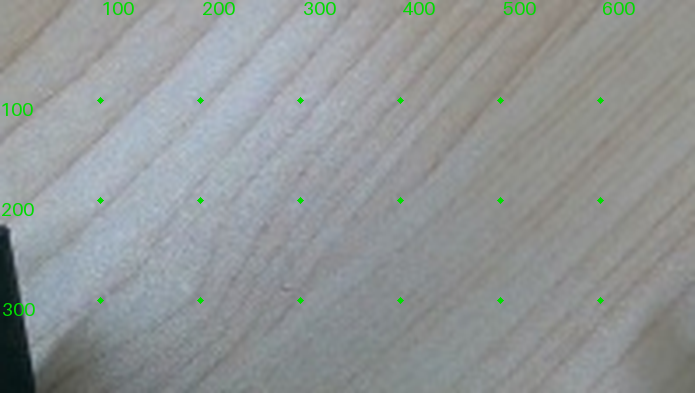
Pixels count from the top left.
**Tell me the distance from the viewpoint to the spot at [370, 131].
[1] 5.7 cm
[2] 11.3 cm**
2

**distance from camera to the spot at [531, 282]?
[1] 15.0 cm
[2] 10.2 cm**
2

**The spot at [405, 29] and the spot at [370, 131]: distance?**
2.0 cm

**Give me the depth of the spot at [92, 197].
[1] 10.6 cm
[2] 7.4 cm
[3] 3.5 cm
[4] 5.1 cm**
1

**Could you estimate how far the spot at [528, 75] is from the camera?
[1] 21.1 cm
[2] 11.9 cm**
2

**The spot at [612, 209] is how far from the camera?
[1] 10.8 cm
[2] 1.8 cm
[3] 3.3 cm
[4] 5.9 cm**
1

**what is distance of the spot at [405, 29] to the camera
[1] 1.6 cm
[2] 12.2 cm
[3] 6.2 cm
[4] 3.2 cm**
2

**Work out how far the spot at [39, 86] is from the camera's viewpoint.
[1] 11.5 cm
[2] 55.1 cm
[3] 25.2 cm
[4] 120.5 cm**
1

